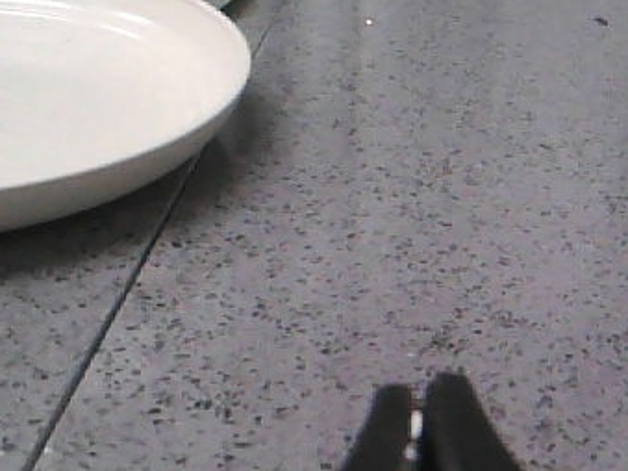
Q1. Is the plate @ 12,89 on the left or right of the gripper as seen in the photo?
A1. Easy: left.

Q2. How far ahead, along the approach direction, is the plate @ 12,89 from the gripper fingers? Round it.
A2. Approx. 9 inches.

